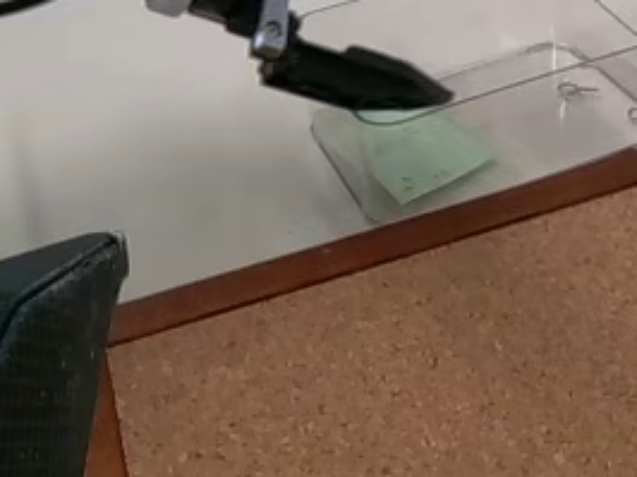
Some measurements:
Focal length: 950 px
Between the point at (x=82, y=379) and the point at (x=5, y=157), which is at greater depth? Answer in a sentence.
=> Of the point at (x=82, y=379) and the point at (x=5, y=157), the camera is farther from the point at (x=5, y=157).
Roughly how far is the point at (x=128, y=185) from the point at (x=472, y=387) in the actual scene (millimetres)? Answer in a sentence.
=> Between the point at (x=128, y=185) and the point at (x=472, y=387), the distance is 198 millimetres.
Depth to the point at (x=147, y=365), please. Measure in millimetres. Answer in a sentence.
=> Seen from the camera, the point at (x=147, y=365) lies at a depth of 333 millimetres.
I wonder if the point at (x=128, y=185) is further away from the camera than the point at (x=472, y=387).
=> yes
